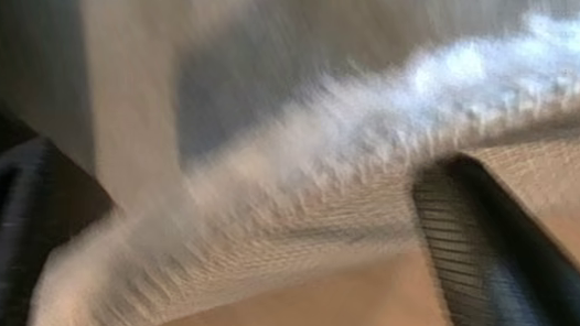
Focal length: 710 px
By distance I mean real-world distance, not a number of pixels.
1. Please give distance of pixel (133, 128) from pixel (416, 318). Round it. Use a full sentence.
The actual distance between pixel (133, 128) and pixel (416, 318) is close to 8 inches.
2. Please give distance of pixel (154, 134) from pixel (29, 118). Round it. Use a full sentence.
The actual distance between pixel (154, 134) and pixel (29, 118) is close to 6 inches.
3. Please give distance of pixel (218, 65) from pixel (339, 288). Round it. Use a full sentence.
The actual distance between pixel (218, 65) and pixel (339, 288) is close to 6 inches.
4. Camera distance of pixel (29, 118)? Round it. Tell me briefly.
Judging by eye, pixel (29, 118) is 20 inches from the camera.
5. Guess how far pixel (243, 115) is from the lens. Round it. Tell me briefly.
Pixel (243, 115) has a depth from the camera of 14 inches.
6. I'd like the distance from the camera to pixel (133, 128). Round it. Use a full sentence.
From where the picture was taken, pixel (133, 128) is about 17 inches away.
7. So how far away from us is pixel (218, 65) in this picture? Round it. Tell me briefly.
The depth at pixel (218, 65) is 13 inches.
